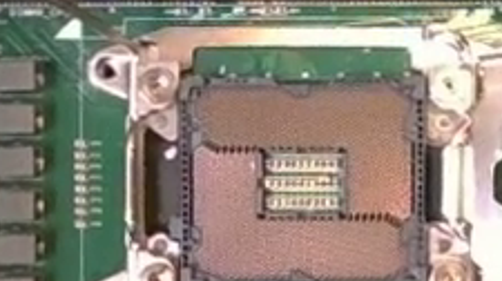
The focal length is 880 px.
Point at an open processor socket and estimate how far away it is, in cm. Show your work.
Pixel: (284, 181)
Endpoints: (128, 185), (491, 185)
Size in the image = 491 − 128 = 363 px
True size ≈ 8.5 cm
Depth = focal length × true size / size in the image = 880 × 8.5 / 363 = 20.6 cm
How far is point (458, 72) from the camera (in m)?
0.210
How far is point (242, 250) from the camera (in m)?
0.213
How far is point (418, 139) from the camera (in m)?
0.212
